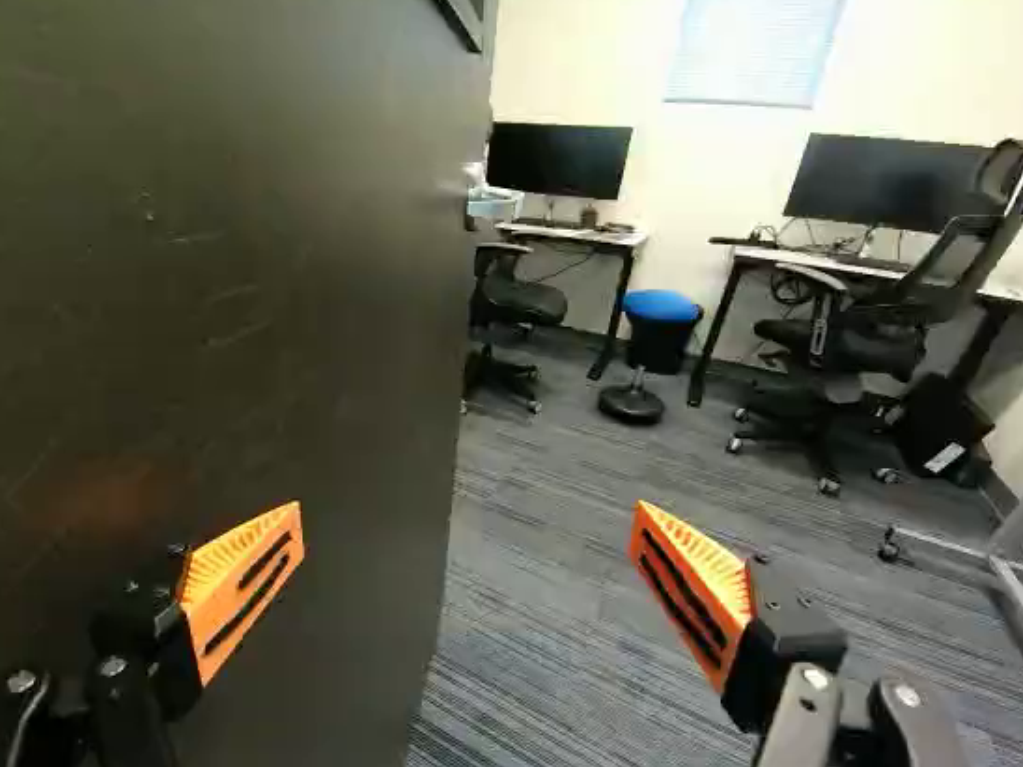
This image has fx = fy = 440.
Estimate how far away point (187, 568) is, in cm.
13.2
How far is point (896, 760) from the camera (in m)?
0.086
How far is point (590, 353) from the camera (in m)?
2.960
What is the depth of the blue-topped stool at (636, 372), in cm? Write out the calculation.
True span: about 61.0 cm
Endpoints: (618, 419), (669, 292)
Apparent span = sqrt((669 - 618)^2 + (419 - 292)^2) = 137 px
Distance = focal length * true span / apparent span = 440 * 61.0 / 137 = 195.9 cm
